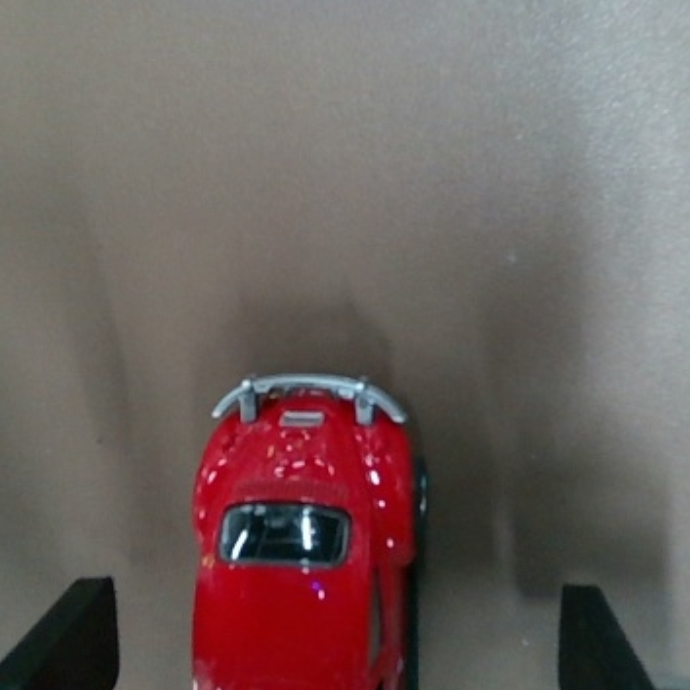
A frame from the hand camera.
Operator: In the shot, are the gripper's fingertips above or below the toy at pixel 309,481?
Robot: The gripper's fingertips appear below the toy at pixel 309,481 in the shot.
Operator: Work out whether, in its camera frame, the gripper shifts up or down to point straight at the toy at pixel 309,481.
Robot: In the picture, up.
